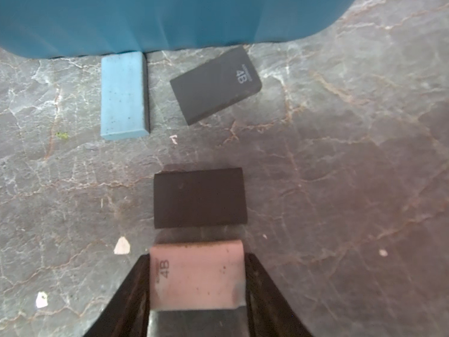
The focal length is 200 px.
Query: Taking the blue eraser at pixel (125, 116) as the fixed target, in which direction, right or left, must the black eraser at pixel (224, 80) travel within the frame?
Result: left
Query: To place the pale pink eraser at pixel (196, 272) at the blue eraser at pixel (125, 116), which direction across the image would it travel, left or right?
Result: left
Query: Is the black eraser at pixel (224, 80) narrow enough to fit between gripper fingers opened all the way to 1cm?
Result: no
Query: Hey, can you tell me if the blue eraser at pixel (125, 116) is wider than 1cm?
Result: yes
